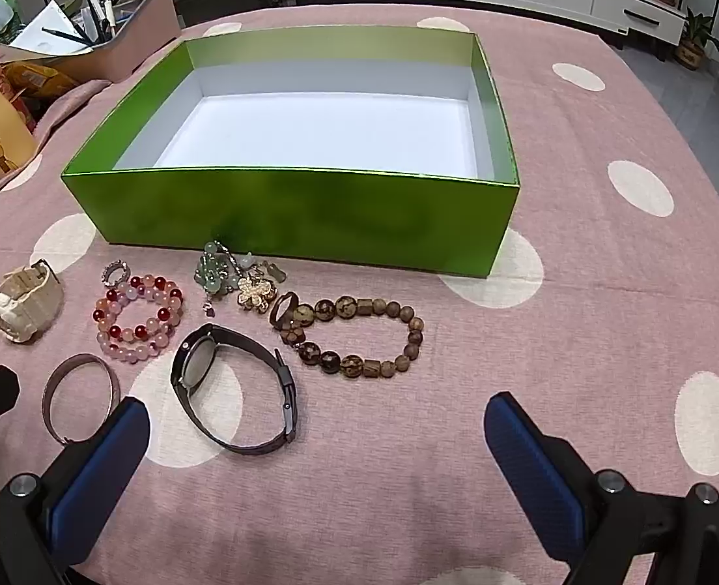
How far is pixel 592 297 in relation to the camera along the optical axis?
0.743 ft

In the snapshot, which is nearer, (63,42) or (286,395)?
(286,395)

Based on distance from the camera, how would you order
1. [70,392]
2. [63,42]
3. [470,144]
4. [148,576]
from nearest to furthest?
1. [148,576]
2. [70,392]
3. [470,144]
4. [63,42]

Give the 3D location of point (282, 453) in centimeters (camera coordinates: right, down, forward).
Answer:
(-3.7, 8.0, 18.5)

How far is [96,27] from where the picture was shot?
384mm

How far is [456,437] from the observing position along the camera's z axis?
0.615ft

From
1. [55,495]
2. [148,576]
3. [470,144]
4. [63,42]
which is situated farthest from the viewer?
[63,42]

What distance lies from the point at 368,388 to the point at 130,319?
6.17 inches

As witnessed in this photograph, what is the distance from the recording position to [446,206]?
0.19m

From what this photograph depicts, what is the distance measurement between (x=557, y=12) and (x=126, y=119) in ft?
6.56

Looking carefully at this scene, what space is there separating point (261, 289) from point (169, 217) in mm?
76

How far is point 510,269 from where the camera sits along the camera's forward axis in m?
0.24

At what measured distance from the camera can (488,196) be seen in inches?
7.11

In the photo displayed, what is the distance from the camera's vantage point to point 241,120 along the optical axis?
33.3cm

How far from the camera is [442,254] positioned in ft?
0.73

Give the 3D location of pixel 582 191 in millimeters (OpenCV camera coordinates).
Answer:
(179, -78, 277)

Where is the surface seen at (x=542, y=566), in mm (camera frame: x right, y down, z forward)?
(94, 133, 148)

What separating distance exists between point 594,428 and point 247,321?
0.678 ft

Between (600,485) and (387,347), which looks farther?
(387,347)

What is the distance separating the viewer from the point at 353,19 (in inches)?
18.51

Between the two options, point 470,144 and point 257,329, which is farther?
point 470,144

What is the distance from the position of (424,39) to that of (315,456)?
0.32 metres

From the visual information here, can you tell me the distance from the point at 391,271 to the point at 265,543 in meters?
0.17
